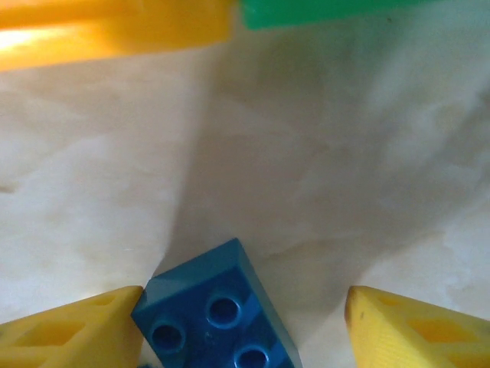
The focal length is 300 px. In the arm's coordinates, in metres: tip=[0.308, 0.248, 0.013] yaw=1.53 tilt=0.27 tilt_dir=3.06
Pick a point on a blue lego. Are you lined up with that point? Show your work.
Blue lego: pixel (204, 314)
Spot straight below the gripper: (247, 301)
Offset right in the image ≈ -0.011 m
Offset up in the image ≈ 0.005 m, ignoring height (the point only appears below the landing spot because of the viewpoint)
Image right, in the arm's axes = (cos(yaw), sin(yaw)) = (cos(1.53), sin(1.53)) = (0.041, 0.999)
Image up, in the arm's axes = (-sin(yaw), cos(yaw)) = (-0.999, 0.041)
Move = offset right × image right + offset up × image up = -0.011 × (0.041, 0.999) + 0.005 × (-0.999, 0.041) = (-0.005, -0.011) m
New position = tip + move = (0.308, 0.248) + (-0.005, -0.011) = (0.303, 0.237) m
Distance to move = √((-0.005)² + (-0.011)²) = 0.012 m
Lined up (within 0.02 m)? 0.012 < 0.02, so yes
